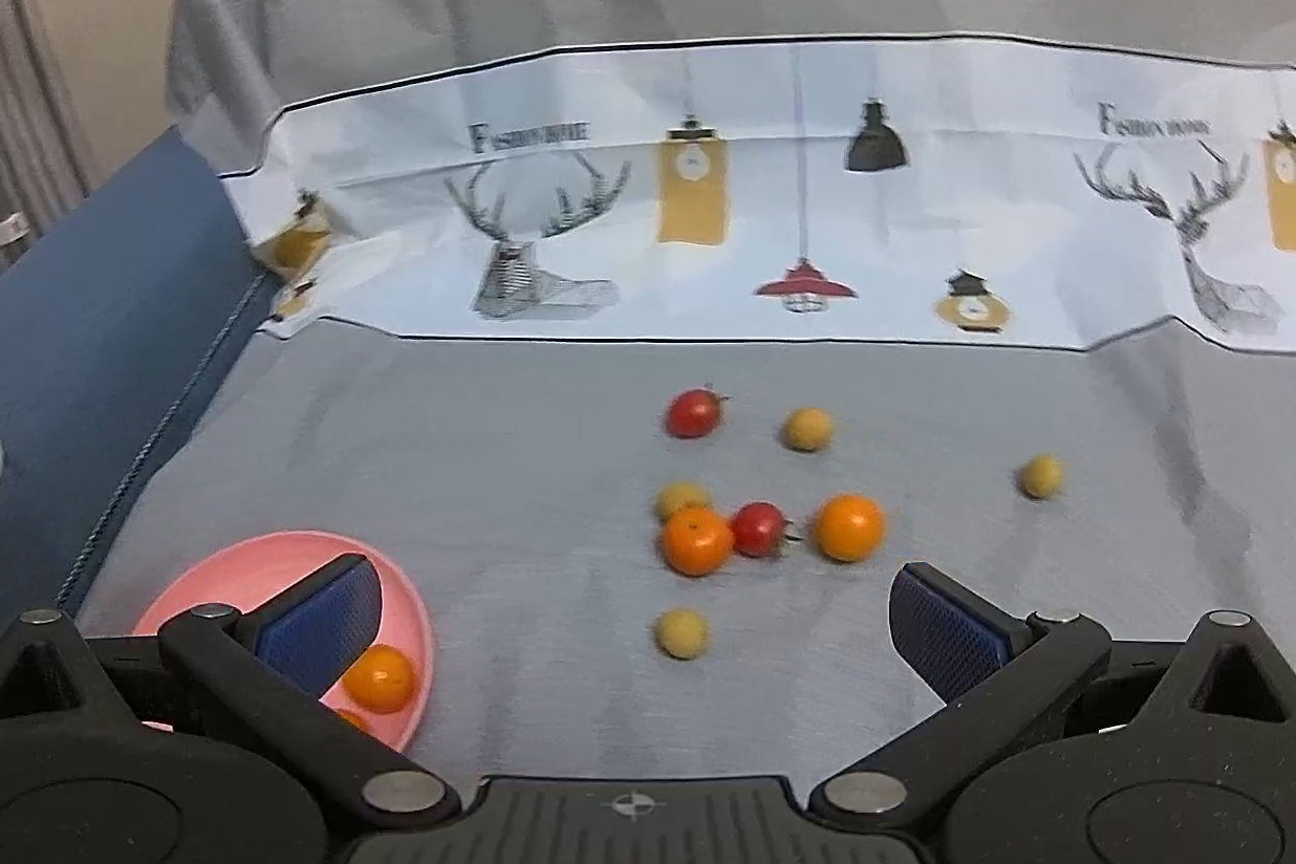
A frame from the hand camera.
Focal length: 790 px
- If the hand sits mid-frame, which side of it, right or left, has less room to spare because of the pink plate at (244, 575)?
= left
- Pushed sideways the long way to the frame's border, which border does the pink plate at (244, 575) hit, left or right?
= right
